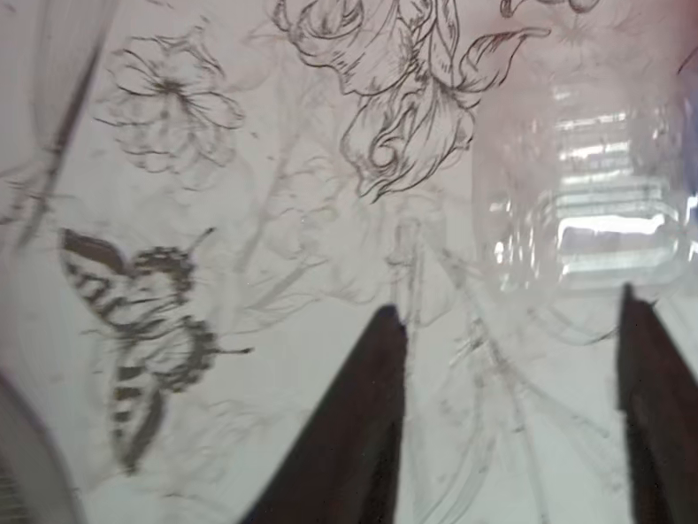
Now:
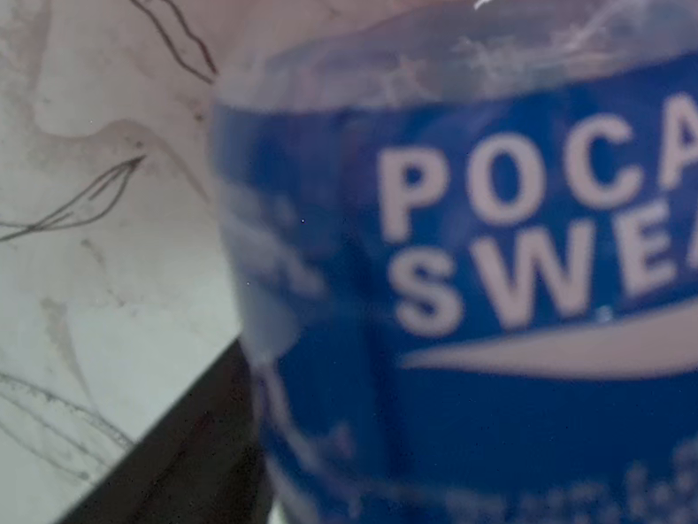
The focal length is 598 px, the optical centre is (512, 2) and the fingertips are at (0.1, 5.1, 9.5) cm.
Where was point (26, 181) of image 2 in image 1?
[604, 312]
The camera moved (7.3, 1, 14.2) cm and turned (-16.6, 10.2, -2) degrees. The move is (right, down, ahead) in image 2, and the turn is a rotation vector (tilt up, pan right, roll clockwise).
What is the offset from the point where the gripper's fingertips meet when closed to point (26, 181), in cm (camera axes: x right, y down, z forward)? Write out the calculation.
Match in image 1: (604, 312)
Lens distortion: small
With the camera's turn undone = (604, 312) rotated by (16.6, -10.2, 2) degrees = (486, 115)
Disparity in x = 486 - 26 = 460 px
Pixels from centre = 486 - 512 = -26 px
Depth = (focal length * move right - pixels from centre * move ahead) / disparity = (598 * 7.3 - (-26) * 14.2) / 460 = (4365.4 - (-369.2)) / 460 = 4734.6 / 460 = 10.3 cm
Right of the camera ≈ -8.4 cm
Down from the camera ≈ 2.9 cm
Offset = (right, down, depth) - fingertips = (-8.4, 2.9, 10.3) - (0.1, 5.1, 9.5) = (-8.5, -2.2, 0.8) cm
Between the fingers? no
